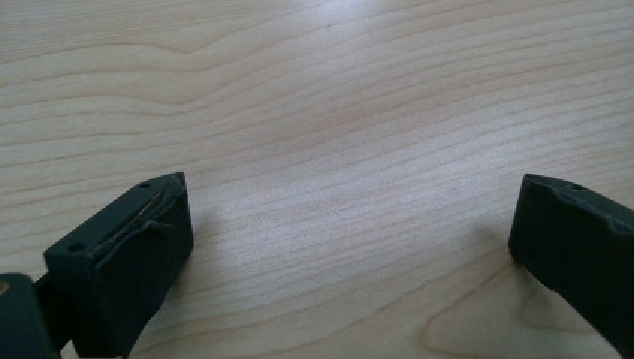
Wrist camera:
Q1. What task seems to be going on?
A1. No clear task is under way, as the open gripper is just over an empty surface.

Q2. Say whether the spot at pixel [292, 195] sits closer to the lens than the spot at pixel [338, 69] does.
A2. Yes.

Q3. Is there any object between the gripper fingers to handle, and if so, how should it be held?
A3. No, there is nothing to hold

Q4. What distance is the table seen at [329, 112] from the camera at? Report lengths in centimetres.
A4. Somewhere near 11.5cm.

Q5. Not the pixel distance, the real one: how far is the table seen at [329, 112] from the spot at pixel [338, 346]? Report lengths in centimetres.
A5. Around 7.4cm.

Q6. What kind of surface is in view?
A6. Light wood-grain surface

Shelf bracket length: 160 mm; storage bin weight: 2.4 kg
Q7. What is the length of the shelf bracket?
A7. 160 mm

